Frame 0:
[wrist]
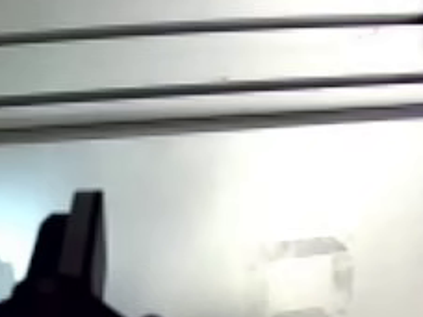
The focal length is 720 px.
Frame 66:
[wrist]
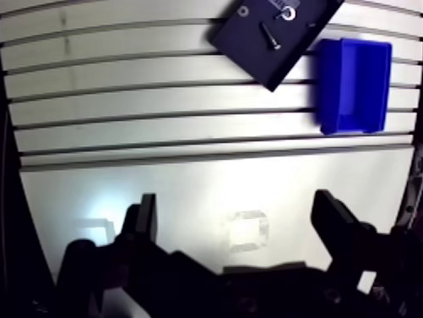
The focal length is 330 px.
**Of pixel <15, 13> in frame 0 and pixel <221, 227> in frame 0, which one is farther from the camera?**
Pixel <221, 227> in frame 0

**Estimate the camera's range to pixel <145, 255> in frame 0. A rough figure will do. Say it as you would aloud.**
Five hundred ninety-four millimetres

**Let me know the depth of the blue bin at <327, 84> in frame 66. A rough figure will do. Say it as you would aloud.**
Five hundred eight millimetres

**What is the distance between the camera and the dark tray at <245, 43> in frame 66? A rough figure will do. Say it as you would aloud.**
Four hundred eighty-nine millimetres

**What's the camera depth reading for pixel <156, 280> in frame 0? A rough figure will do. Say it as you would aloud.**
Six hundred eight millimetres

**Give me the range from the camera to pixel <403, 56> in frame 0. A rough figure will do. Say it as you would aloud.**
Five hundred fifty-three millimetres

